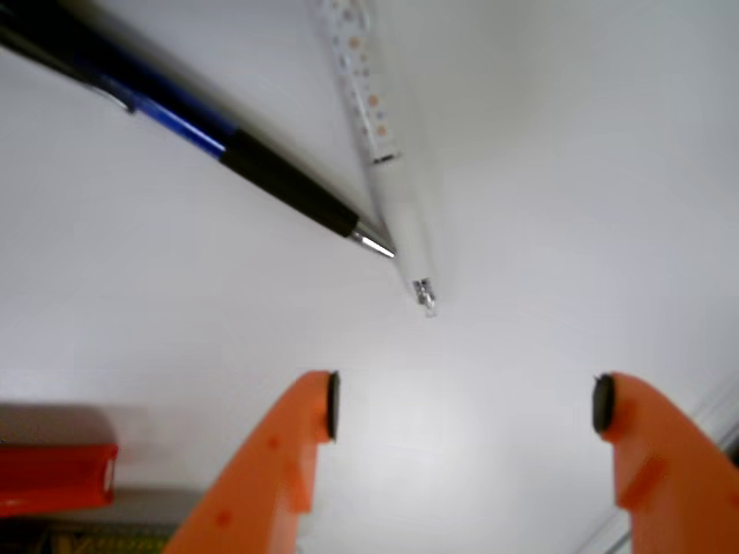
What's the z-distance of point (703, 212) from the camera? It's 0.169 meters away.
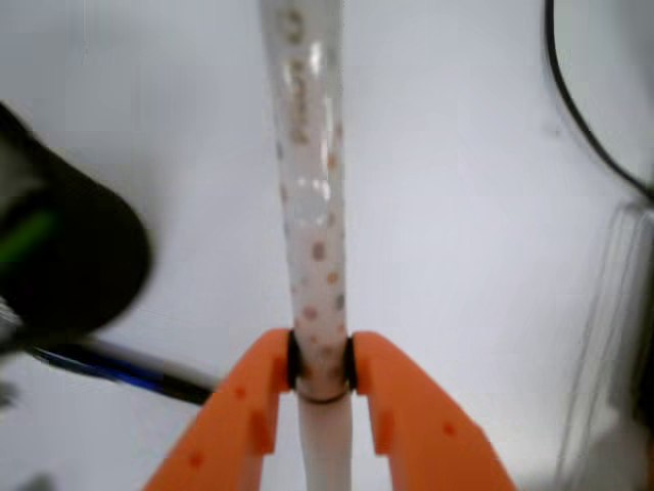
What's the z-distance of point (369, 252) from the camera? It's 0.225 meters away.
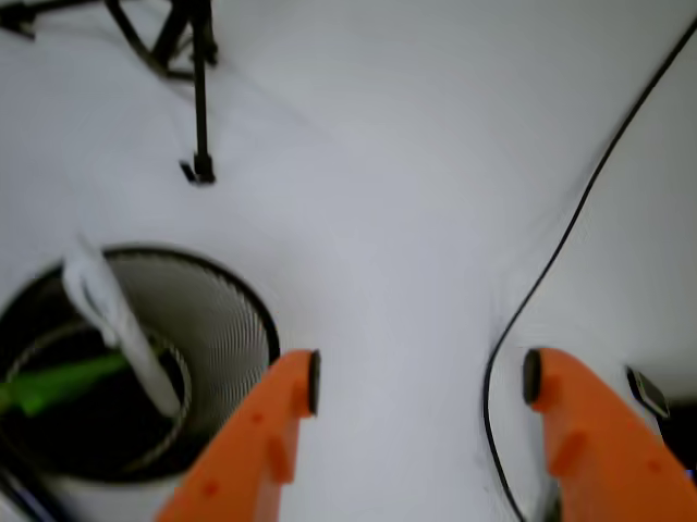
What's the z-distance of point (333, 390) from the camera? It's 0.289 meters away.
